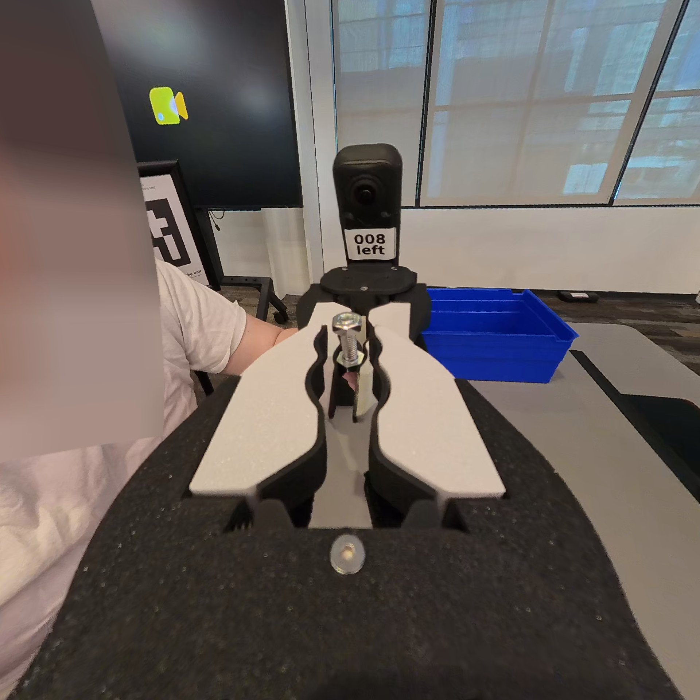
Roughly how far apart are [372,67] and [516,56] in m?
1.023

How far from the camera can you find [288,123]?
4.445 feet

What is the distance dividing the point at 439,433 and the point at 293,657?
0.051m

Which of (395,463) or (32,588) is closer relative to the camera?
(395,463)

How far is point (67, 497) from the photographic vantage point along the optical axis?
0.258m

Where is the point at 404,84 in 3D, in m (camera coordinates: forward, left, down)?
(2.262, -0.420, -2.043)

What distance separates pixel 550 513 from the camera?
0.058 metres

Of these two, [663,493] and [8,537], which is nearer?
[8,537]

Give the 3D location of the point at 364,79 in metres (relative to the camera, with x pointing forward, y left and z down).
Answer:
(2.282, -0.112, -2.101)

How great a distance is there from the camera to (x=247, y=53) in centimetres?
125.2

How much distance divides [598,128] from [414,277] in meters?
3.153

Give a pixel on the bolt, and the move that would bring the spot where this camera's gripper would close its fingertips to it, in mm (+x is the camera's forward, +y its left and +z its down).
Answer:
(346, 333), offset (-7, 1, 2)

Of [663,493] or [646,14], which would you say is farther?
[646,14]

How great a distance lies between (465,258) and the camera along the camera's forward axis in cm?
276.1

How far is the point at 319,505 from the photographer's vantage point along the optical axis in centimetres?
34.6

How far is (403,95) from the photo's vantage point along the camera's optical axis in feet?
7.531

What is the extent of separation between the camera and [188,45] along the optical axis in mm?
1265

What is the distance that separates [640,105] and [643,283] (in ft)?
4.524
